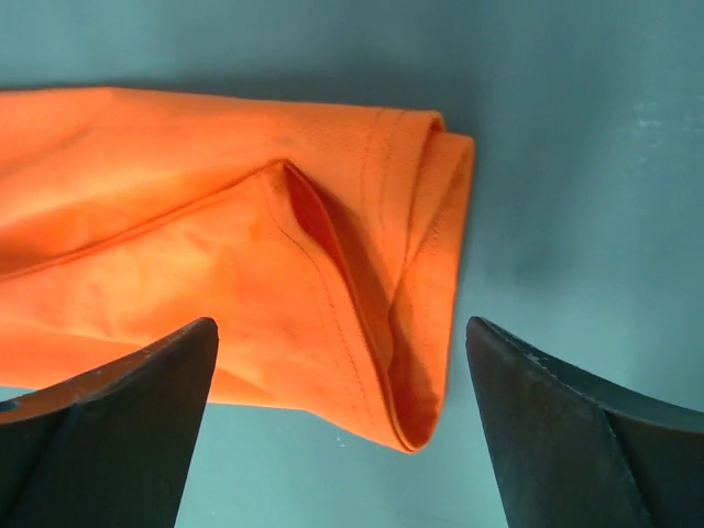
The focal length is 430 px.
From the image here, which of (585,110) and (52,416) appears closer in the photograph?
(52,416)

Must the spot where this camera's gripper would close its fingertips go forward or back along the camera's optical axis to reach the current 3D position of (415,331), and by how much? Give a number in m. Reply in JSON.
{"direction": "forward", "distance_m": 0.034}

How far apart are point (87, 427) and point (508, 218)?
13.1cm

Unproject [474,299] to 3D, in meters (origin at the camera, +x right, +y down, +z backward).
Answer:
(0.048, 0.012, -0.168)

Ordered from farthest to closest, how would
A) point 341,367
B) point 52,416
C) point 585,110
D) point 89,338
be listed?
point 89,338 → point 341,367 → point 585,110 → point 52,416

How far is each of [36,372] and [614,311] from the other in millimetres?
287

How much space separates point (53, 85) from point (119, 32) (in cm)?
4.8

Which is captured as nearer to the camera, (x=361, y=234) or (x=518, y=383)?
(x=518, y=383)

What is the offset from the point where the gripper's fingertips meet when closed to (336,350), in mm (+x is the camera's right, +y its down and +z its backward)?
(-3, 13, -25)

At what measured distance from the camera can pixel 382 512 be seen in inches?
10.62

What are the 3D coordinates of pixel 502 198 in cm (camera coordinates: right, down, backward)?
(5.0, -2.3, -14.4)

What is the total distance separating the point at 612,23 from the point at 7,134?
0.234 m

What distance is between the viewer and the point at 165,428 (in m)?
0.106

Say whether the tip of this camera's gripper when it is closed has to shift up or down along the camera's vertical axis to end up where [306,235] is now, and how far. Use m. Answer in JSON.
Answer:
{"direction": "up", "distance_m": 0.031}

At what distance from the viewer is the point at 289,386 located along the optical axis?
0.187m

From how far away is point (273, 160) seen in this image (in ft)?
0.483

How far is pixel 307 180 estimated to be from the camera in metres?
0.147

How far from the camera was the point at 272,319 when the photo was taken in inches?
7.05

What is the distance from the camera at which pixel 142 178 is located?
6.47 inches

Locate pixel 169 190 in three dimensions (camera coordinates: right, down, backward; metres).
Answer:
(-0.071, -0.030, -0.167)

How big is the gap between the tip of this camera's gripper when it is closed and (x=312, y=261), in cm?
2.7

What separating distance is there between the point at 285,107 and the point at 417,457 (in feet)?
0.614

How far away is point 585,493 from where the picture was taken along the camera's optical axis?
7.6cm

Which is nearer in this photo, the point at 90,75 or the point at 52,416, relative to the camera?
the point at 52,416

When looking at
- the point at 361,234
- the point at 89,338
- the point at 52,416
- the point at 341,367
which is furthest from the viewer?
the point at 89,338

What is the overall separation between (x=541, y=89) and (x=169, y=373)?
5.08 inches

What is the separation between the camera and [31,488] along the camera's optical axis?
0.201ft
